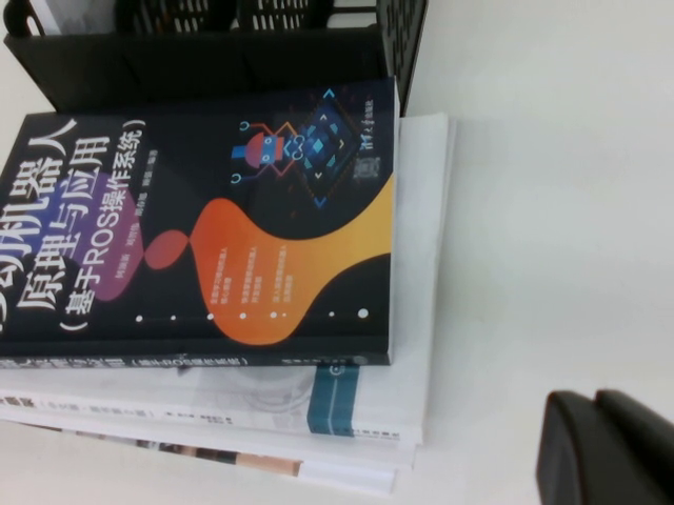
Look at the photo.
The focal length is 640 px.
What's the extra depth of the point at (486, 284) beyond the point at (391, 347)?
[1] 6.1 centimeters
[2] 2.8 centimeters
[1] 6.1 centimeters
Compute the depth of the point at (575, 258) in camera coordinates.
[1] 88.5 centimeters
[2] 35.8 centimeters
[3] 22.7 centimeters
[4] 56.3 centimeters
[2] 35.8 centimeters
Q: distance between the point at (486, 284) and the point at (391, 347)?
[1] 5.9 centimeters
[2] 8.9 centimeters
[2] 8.9 centimeters
Tell me how far it is between the point at (73, 289) and the point at (212, 226).
[1] 11.8 centimeters
[2] 3.7 centimeters
[3] 8.0 centimeters
[4] 5.4 centimeters
[3] 8.0 centimeters
Of the point at (597, 213) and the point at (193, 334), which has the smaller depth?
[1] the point at (193, 334)
[2] the point at (597, 213)
[1] the point at (193, 334)
